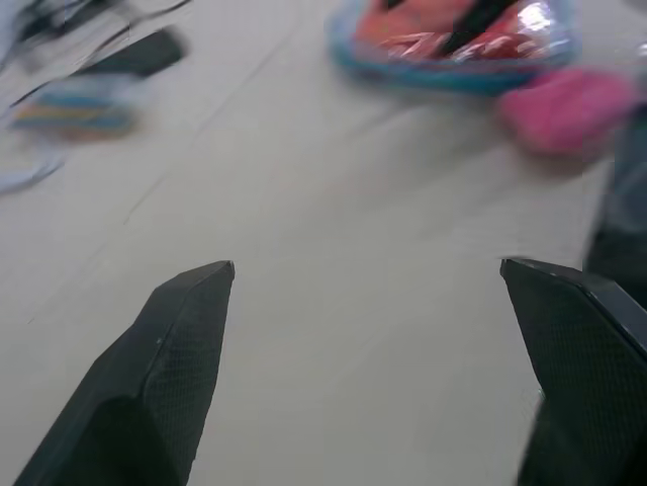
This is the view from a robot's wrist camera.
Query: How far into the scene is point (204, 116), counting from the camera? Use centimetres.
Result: 47.2cm
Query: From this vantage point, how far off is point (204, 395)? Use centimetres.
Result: 7.7cm
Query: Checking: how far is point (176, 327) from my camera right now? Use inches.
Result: 2.6in
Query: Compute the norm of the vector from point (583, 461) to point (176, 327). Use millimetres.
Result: 73mm
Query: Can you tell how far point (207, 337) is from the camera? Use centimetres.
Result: 8.0cm
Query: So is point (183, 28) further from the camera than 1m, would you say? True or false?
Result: False
